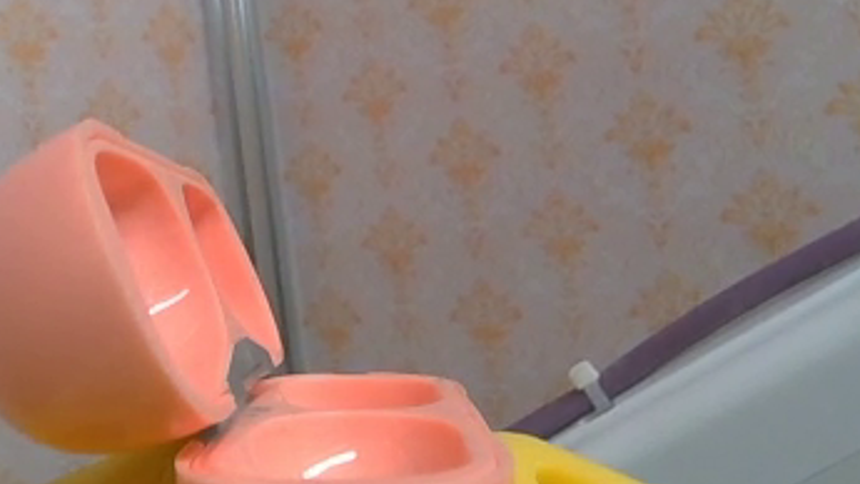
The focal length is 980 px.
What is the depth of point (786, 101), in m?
0.616
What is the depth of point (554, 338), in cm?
71.1
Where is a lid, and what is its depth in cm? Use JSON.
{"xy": [113, 325], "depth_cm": 6.1}
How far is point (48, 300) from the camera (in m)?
0.062
